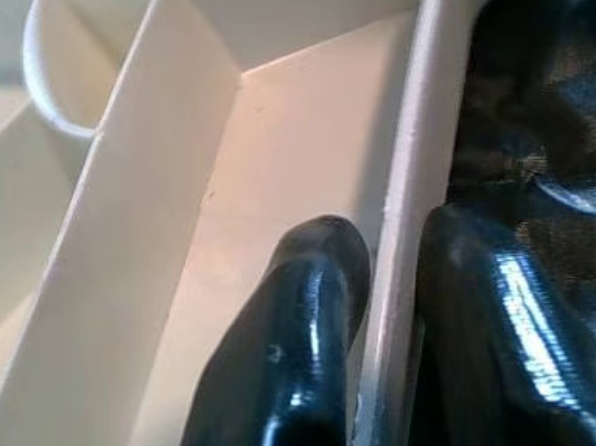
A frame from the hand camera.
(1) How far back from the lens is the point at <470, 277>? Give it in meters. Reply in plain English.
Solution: Close to 0.072 m.
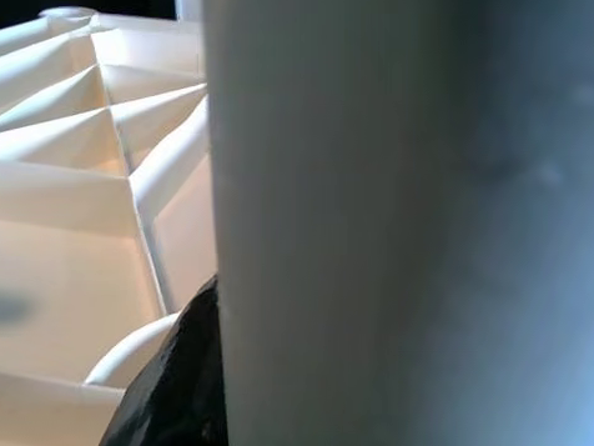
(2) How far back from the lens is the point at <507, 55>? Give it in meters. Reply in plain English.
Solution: Close to 0.041 m.
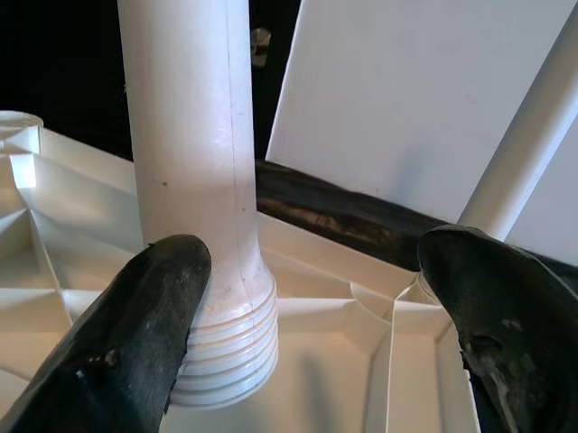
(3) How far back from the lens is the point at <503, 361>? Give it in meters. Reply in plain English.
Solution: Close to 0.068 m.
